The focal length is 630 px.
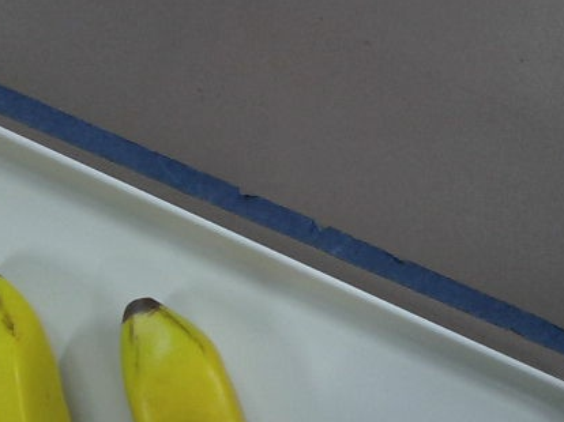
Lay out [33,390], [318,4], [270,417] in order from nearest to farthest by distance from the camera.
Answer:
[33,390] → [270,417] → [318,4]

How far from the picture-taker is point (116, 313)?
0.219 m

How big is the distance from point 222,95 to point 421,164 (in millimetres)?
82

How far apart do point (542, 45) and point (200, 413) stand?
0.670 ft

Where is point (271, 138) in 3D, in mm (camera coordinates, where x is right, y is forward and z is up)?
(-4, 240, 28)

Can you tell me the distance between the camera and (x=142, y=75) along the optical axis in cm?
23.4

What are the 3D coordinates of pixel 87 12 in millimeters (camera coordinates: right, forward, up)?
(-73, 234, 74)

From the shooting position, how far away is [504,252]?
251 mm

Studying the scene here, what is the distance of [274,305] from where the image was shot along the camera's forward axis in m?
0.229

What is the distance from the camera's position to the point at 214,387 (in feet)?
0.638

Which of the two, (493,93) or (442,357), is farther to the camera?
(493,93)

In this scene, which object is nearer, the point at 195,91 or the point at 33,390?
the point at 33,390

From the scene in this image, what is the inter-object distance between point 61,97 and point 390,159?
126 mm

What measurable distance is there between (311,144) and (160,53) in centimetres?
6.7

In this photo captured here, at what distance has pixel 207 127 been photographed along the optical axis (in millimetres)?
236

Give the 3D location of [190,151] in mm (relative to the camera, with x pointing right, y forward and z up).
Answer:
(-34, 233, 22)

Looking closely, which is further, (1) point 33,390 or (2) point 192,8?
(2) point 192,8

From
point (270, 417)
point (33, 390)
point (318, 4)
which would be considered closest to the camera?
point (33, 390)

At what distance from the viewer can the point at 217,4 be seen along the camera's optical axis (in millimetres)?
245

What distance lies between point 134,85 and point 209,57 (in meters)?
0.030

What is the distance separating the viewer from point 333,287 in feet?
0.750

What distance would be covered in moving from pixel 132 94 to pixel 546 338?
18.4 centimetres

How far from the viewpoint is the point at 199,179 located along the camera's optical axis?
233mm
